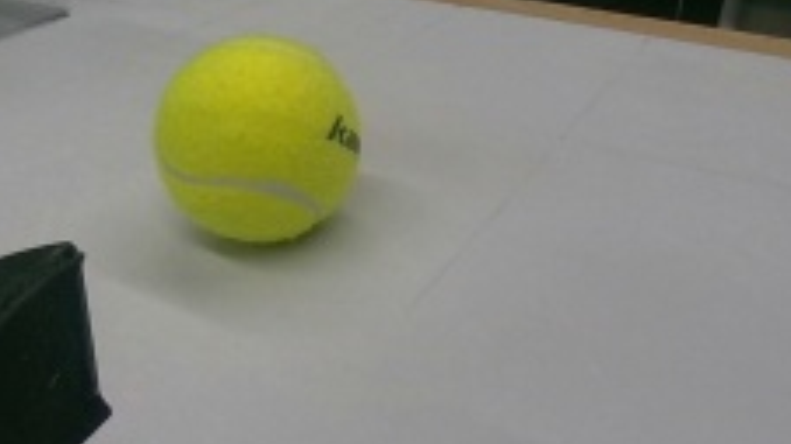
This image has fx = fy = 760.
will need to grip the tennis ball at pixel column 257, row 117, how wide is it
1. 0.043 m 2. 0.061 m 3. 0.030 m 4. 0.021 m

2. 0.061 m

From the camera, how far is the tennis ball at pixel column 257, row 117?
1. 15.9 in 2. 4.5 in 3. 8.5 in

3. 8.5 in

